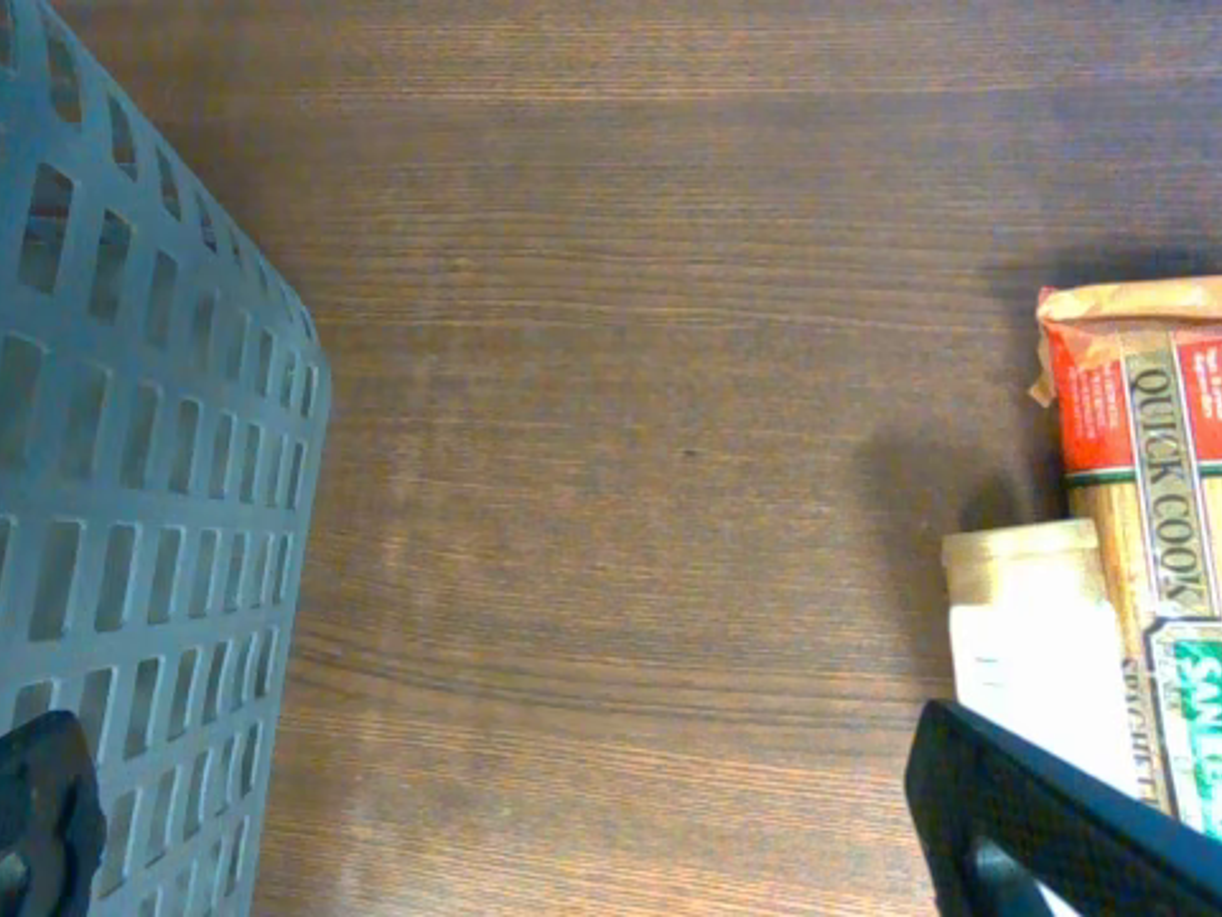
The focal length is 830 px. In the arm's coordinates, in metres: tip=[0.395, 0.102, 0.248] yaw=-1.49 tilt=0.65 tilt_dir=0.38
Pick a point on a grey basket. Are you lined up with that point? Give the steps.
Grey basket: pixel (8, 531)
Going straight down, the gripper lands at: (635, 638)
Offset right in the picture ≈ -0.116 m
Offset up in the picture ≈ 0.029 m
Picture right, in the arm's axes = (cos(yaw), sin(yaw)) = (cos(-1.49), sin(-1.49)) = (0.081, -0.997)
Picture up, in the arm's axes = (-sin(yaw), cos(yaw)) = (0.997, 0.081)
Move = offset right × picture right + offset up × picture up = -0.116 × (0.081, -0.997) + 0.029 × (0.997, 0.081) = (0.020, 0.118) m
New position = tip + move = (0.395, 0.102) + (0.020, 0.118) = (0.415, 0.220) m
Distance to move = √(0.020² + 0.118²) = 0.120 m
Lined up (within 0.02 m)? 0.120 ≥ 0.02, so no
